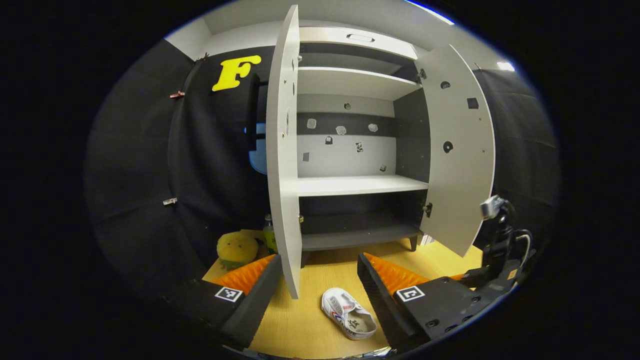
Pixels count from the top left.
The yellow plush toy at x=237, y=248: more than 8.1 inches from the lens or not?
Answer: Yes
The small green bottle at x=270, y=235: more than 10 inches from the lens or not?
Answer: Yes
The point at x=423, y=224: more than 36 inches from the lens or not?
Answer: No
